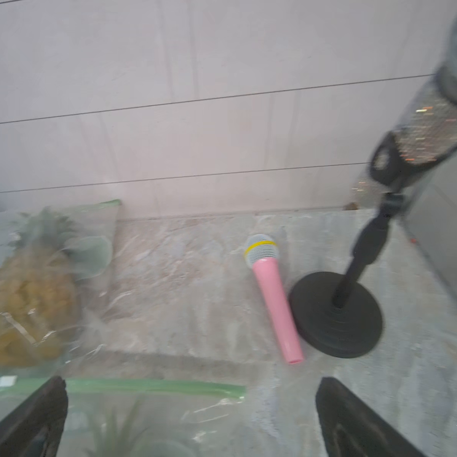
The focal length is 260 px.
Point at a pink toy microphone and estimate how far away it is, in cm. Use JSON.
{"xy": [262, 253], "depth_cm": 38.0}
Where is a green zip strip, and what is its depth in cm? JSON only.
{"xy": [237, 391], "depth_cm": 30.1}
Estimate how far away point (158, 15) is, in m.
0.32
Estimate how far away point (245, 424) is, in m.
0.28
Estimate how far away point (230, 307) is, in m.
0.37
